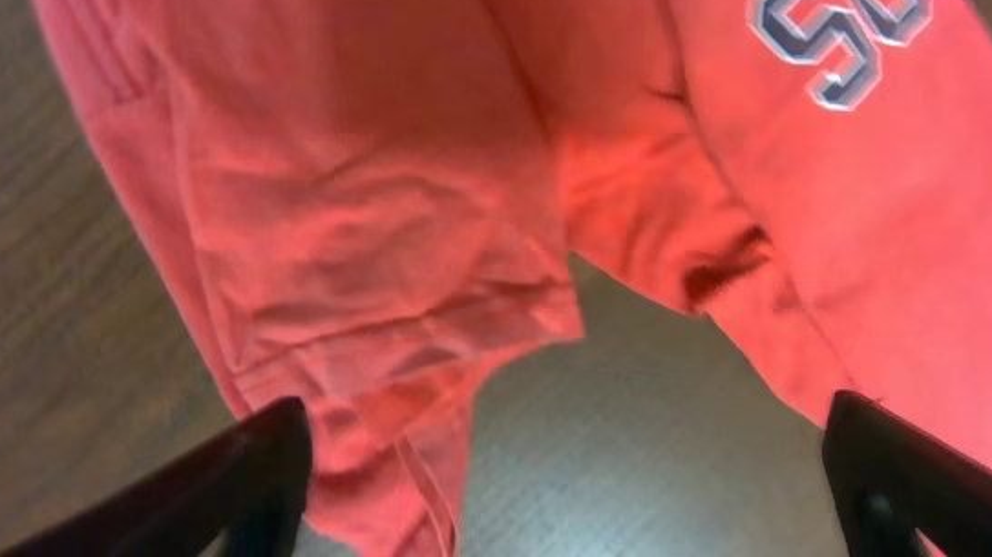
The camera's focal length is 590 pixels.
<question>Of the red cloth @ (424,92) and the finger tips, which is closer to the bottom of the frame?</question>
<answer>the finger tips</answer>
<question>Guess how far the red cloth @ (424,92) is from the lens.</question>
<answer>19.1 cm</answer>
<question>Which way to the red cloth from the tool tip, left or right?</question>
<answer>left</answer>
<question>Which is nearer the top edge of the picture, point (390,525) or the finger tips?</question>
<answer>the finger tips</answer>
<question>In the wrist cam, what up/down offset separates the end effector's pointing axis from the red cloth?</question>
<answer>up by 3.1 cm</answer>
